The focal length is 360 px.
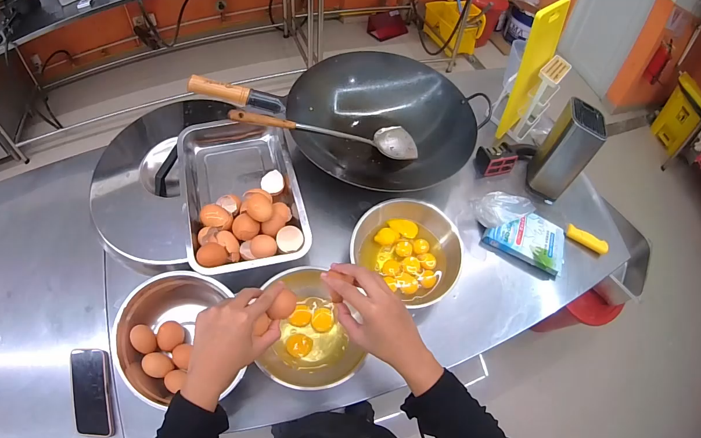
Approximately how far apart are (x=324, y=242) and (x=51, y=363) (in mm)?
608

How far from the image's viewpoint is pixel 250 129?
0.712m

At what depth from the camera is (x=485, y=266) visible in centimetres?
71.6

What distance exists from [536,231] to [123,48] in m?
2.658

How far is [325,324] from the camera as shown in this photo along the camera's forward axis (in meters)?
0.592

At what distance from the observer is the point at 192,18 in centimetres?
196.5

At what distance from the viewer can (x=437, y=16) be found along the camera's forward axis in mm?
2296

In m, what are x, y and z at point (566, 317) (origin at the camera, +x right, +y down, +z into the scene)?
(0.808, 0.371, 1.114)

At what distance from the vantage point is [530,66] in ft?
2.235

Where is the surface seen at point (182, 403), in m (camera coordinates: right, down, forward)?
(-0.182, 0.218, 0.340)

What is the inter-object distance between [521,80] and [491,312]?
1.613ft

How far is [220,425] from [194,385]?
0.083 metres

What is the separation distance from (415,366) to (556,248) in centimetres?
49.3

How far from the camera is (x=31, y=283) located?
1.751ft

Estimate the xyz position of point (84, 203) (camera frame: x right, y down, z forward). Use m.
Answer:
(-0.575, -0.025, 0.627)

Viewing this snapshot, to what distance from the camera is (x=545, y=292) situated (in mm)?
666

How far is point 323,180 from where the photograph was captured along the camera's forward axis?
2.362 feet
